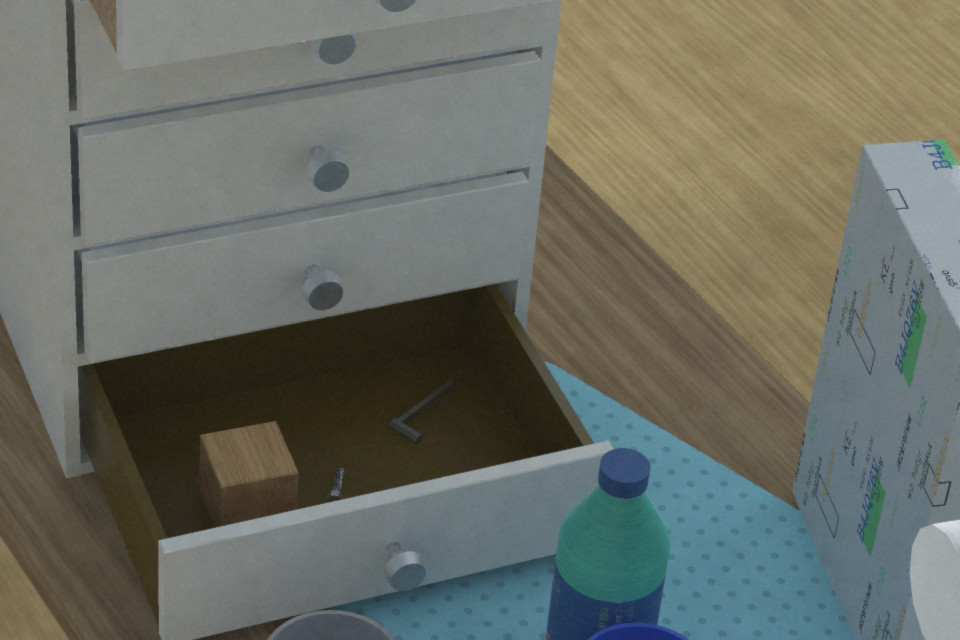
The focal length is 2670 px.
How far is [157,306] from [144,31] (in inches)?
11.78

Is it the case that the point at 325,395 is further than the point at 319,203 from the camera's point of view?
Yes

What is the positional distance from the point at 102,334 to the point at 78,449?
0.360ft

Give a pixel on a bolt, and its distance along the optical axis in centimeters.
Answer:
(337, 486), 180.7 centimeters

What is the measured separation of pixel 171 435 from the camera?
1845 millimetres

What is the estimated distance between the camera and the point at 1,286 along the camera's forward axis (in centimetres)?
192.5

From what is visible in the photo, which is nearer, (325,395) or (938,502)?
(938,502)

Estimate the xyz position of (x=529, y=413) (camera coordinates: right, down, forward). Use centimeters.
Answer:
(3.4, 6.5, 185.3)

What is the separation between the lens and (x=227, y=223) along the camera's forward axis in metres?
1.87

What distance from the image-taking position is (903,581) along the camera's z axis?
1661mm

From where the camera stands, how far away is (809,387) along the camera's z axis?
2910 mm

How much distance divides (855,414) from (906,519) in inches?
3.96

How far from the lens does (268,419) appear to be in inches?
73.40

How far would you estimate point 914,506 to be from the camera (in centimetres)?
163.3

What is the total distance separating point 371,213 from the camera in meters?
1.76

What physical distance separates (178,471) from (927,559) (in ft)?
2.54

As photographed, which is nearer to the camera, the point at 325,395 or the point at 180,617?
the point at 180,617

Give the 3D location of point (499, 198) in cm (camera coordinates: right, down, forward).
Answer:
(1.3, -8.2, 179.7)

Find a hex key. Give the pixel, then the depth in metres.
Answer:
(417,411), 1.874 metres
